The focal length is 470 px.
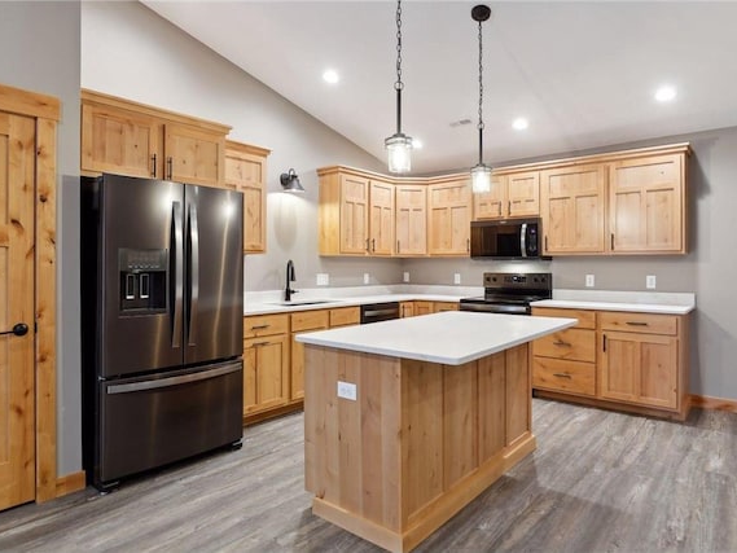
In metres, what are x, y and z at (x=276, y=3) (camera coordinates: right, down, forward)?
(-0.70, -2.08, 3.59)

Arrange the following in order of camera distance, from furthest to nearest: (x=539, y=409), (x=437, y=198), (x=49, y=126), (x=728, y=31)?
(x=437, y=198), (x=539, y=409), (x=728, y=31), (x=49, y=126)

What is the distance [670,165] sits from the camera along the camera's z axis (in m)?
4.14

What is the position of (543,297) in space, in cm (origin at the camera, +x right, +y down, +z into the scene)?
(187, 22, 505)

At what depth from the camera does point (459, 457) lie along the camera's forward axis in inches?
99.4

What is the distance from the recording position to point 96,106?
3.00 metres

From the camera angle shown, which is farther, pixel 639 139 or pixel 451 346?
pixel 639 139

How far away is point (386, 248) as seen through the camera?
18.4 feet

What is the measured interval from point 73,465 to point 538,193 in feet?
14.9

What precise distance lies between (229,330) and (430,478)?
1689 mm

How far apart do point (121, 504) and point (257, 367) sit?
1.39m

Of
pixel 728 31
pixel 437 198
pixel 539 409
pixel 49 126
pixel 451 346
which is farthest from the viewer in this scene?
pixel 437 198

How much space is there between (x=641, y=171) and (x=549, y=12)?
186 cm

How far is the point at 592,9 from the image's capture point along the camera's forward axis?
313 cm

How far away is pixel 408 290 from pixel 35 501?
4530 mm

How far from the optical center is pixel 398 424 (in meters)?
2.09

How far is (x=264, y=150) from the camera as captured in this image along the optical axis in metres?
4.28

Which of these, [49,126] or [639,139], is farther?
[639,139]

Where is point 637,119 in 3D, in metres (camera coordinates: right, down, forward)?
(2.45, -1.43, 4.30)

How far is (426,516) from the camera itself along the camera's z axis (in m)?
2.26

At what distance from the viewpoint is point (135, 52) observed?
378cm

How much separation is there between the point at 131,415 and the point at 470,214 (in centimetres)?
400

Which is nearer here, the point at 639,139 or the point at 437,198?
the point at 639,139
